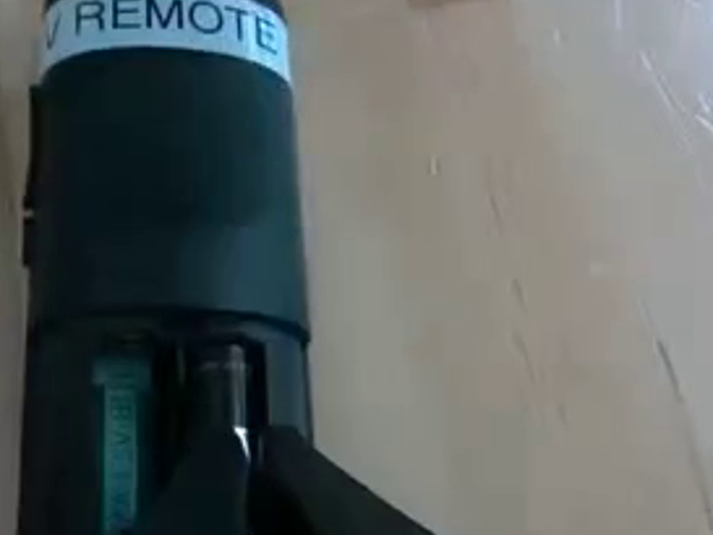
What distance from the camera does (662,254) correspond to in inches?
5.96

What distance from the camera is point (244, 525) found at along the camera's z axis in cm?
7.7

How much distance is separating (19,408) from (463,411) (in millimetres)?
68

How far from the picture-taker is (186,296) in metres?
0.11

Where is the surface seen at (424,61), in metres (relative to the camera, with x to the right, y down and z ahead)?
(0.011, -0.037, 0.160)

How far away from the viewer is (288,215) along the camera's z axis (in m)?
0.13

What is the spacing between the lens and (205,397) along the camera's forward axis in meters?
0.11

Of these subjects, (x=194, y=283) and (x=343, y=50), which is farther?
(x=343, y=50)

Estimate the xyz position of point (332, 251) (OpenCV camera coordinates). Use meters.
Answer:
(-0.004, -0.002, 0.142)

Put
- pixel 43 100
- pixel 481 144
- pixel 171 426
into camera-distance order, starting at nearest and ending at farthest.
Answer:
pixel 171 426, pixel 43 100, pixel 481 144

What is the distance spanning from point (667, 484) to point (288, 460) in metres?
0.07

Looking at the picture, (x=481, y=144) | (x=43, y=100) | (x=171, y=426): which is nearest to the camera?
(x=171, y=426)

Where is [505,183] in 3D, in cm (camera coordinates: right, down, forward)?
(2.4, -1.4, 15.2)

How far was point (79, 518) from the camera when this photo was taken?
10.2 centimetres

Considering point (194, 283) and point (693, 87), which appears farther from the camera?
point (693, 87)

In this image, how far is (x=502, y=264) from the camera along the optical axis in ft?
0.48

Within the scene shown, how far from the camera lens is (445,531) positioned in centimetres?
12.7

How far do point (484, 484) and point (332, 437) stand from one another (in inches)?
0.92

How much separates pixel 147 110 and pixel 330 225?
0.04 meters

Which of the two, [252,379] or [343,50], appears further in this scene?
[343,50]

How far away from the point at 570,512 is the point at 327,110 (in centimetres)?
7.7

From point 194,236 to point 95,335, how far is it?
20 millimetres

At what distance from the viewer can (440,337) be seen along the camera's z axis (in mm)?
139
